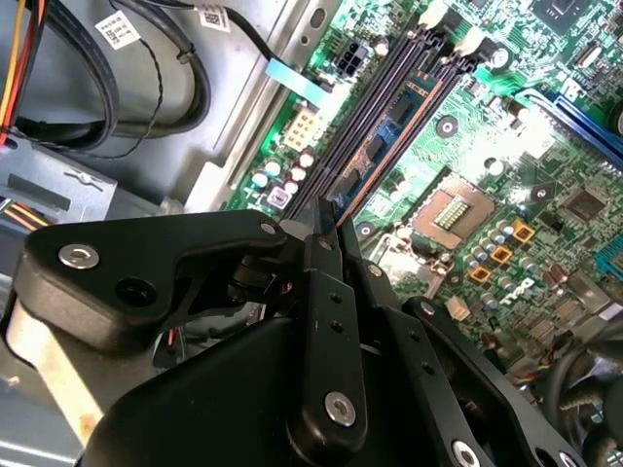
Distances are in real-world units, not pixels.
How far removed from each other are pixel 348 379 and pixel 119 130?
18.8 centimetres

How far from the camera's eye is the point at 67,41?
0.516 feet

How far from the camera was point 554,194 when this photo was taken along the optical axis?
22.9 centimetres

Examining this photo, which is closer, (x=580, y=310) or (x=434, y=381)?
(x=434, y=381)

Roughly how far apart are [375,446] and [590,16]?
0.216m

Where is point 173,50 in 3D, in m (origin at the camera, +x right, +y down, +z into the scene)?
(-0.070, -0.094, 0.196)

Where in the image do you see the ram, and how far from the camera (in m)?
(389, 126), 0.200 m

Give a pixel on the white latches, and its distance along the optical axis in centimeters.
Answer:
(472, 38), 16.7 centimeters

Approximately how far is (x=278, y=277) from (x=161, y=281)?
4.4 centimetres

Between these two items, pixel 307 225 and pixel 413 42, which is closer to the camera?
pixel 307 225

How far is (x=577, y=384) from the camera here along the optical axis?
22.3 centimetres

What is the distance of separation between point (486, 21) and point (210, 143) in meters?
0.155

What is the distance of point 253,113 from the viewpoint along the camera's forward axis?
0.212 metres

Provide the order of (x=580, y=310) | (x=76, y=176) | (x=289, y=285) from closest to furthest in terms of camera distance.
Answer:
1. (x=289, y=285)
2. (x=76, y=176)
3. (x=580, y=310)

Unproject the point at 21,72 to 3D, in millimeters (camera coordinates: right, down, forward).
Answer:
(-109, -61, 144)

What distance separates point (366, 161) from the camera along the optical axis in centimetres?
21.0

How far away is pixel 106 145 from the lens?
21.9cm

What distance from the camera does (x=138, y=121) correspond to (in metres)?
0.204

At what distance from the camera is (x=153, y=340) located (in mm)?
69
